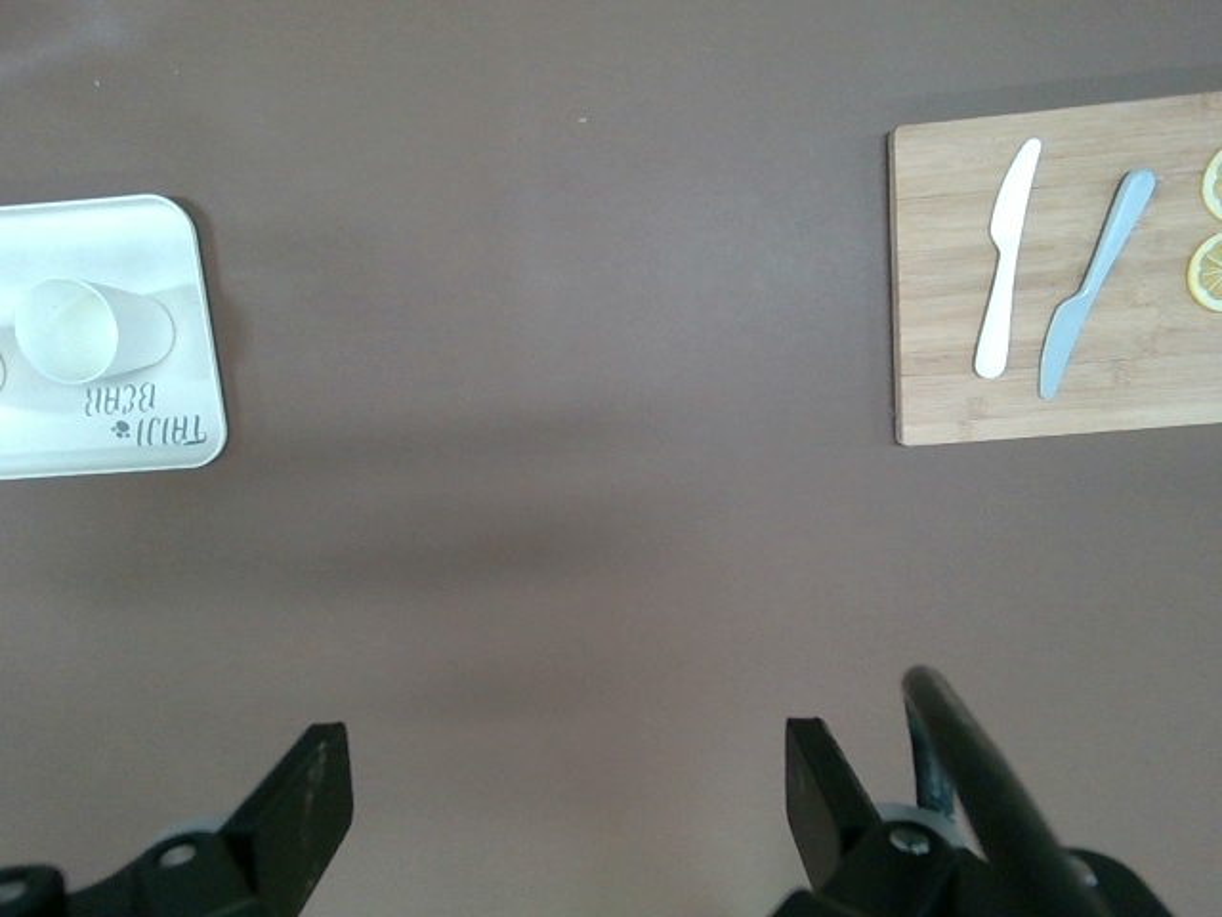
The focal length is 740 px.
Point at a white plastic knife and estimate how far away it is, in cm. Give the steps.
Position in the image: (1016, 190)
Edge pixels: (984, 377), (1022, 145)
Span in pixels = sqrt((1022 - 984)**2 + (377 - 145)**2) = 235 px
Actual span ~ 17.0 cm
Depth = focal length * actual span / span in pixels = 740 * 17.0 / 235 = 53.5 cm
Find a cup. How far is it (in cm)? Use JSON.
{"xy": [83, 333], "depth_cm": 56.9}
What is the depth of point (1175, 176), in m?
0.536
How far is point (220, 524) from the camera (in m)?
0.633
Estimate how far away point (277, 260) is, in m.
0.592
